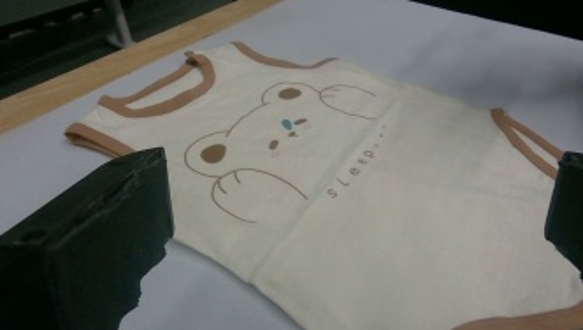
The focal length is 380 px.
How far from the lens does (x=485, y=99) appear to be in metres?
0.38

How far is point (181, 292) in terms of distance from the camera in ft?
0.78

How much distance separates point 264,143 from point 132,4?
233.1 centimetres

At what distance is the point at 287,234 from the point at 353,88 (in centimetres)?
19.8

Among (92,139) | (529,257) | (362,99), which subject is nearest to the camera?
(529,257)

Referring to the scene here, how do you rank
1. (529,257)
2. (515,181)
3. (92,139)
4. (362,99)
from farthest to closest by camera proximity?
(362,99) > (92,139) > (515,181) > (529,257)

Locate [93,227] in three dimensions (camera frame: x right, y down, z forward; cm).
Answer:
(-3.2, 1.0, 6.5)

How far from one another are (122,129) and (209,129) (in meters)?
0.08

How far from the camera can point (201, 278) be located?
24.4cm

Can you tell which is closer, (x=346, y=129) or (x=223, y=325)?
(x=223, y=325)

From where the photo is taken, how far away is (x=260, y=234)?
264 millimetres

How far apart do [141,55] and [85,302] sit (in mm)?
506

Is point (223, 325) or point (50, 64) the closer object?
point (223, 325)

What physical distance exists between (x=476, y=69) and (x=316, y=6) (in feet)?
0.87

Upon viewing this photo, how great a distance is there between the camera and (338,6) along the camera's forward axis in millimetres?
571

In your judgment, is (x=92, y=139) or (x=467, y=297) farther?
(x=92, y=139)

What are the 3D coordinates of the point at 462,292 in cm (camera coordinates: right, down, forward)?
(10.4, 7.8, 22.7)

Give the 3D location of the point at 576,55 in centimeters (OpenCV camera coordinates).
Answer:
(36.4, -14.0, 44.9)

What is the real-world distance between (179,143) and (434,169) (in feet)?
0.72

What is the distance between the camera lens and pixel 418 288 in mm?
230

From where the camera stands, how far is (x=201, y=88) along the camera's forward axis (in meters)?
0.40

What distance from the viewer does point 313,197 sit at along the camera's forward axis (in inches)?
11.32

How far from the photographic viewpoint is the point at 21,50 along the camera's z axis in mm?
1863
